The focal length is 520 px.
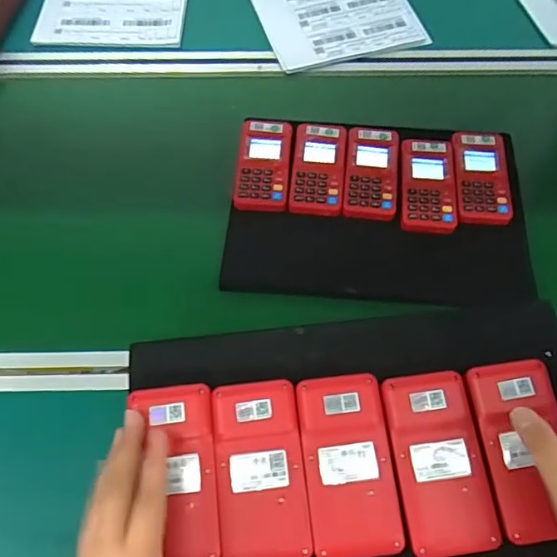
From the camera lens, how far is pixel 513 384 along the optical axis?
1.271 feet

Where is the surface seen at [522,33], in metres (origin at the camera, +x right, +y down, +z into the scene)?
(0.357, -0.358, 0.761)

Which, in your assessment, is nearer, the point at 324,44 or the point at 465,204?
the point at 465,204

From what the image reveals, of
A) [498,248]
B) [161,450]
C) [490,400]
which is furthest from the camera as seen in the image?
[498,248]

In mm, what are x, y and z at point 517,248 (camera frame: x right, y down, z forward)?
(271, -33, 590)

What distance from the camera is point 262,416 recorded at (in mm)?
379

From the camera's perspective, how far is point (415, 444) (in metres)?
0.374

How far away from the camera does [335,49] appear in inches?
28.64

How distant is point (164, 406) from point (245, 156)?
34.3cm

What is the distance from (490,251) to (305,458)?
35.0cm

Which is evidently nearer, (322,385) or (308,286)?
(322,385)

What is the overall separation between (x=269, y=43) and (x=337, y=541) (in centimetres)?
63.4

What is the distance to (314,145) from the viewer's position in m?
0.629

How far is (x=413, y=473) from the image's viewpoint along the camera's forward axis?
36.9cm

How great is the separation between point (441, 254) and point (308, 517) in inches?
14.23

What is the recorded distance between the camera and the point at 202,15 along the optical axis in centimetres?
74.8

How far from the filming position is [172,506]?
1.192 ft

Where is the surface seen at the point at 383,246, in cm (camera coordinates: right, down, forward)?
(12.8, -3.9, 63.1)

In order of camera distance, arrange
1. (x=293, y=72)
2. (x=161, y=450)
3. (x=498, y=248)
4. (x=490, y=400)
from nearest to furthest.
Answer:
(x=161, y=450) → (x=490, y=400) → (x=498, y=248) → (x=293, y=72)

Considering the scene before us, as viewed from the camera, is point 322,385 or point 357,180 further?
point 357,180

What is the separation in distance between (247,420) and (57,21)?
2.131 ft

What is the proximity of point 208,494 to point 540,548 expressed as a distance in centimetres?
23.0

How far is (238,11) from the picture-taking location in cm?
75.4
